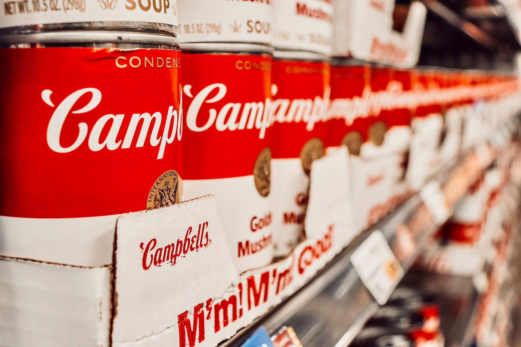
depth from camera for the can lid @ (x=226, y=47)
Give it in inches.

From the viewpoint of this photo, the can lid @ (x=226, y=47) is 11.5 inches away.

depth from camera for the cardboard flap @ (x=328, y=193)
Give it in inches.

From the viewpoint of this photo, the cardboard flap @ (x=328, y=193) is 14.9 inches away.

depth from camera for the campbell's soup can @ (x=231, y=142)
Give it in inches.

From the viewpoint of this photo, the campbell's soup can @ (x=231, y=142) is 12.0 inches away.

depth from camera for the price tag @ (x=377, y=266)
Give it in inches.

From the viewpoint of this photo, the price tag @ (x=377, y=266) is 17.6 inches away.

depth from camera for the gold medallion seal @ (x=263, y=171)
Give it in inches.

From the viewpoint of this photo, the gold medallion seal @ (x=263, y=171) is 12.6 inches away.

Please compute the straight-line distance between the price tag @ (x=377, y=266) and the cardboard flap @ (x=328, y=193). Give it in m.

The estimated distance from the cardboard flap @ (x=328, y=193) to the price tag @ (x=377, y=266) is 0.095 meters.

